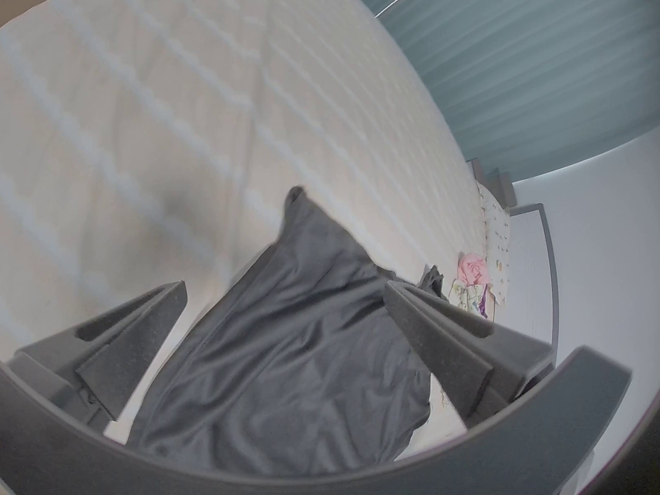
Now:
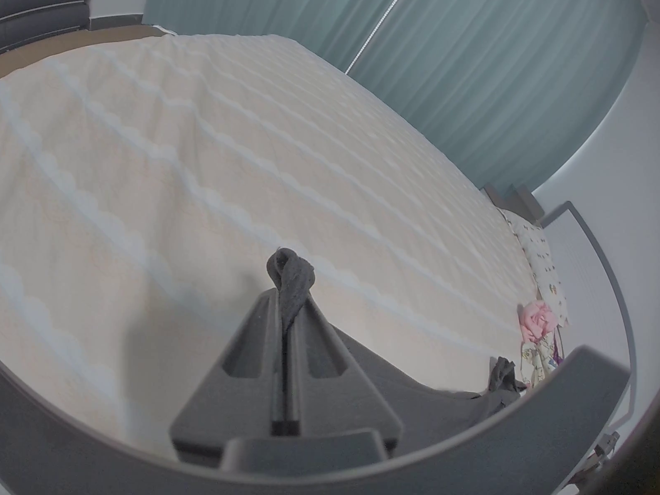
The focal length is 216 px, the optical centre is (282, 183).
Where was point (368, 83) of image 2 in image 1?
[394, 31]
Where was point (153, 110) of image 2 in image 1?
[238, 23]
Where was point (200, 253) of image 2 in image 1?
[273, 112]
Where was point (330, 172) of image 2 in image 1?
[344, 93]
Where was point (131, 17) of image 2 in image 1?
out of view
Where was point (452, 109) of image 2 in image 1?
[464, 80]
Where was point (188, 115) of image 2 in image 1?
[261, 31]
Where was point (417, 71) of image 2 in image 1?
[443, 35]
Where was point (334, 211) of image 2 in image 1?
[343, 116]
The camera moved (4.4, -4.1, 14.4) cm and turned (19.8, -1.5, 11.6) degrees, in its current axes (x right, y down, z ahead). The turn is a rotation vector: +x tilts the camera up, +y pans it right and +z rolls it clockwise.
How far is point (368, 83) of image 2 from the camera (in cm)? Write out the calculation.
Same point in image 1: (394, 31)
Lens distortion: too large to triangulate
Estimated depth ≈ 117.1 cm
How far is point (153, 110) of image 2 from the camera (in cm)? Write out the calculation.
Same point in image 1: (238, 23)
Lens distortion: too large to triangulate
Estimated depth ≈ 20.7 cm
